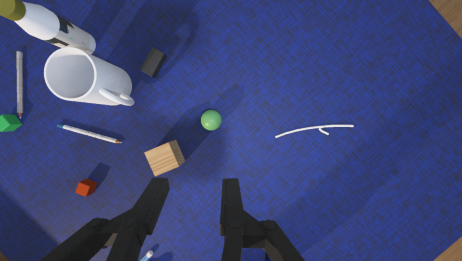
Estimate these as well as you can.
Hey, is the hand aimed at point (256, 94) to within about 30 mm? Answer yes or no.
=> No.
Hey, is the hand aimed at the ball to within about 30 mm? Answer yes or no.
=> No.
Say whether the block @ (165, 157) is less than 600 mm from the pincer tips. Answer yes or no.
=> Yes.
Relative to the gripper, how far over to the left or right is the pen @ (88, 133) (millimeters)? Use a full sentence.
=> For the fingers to line up with the pen @ (88, 133), the hand should shift 268 mm left.
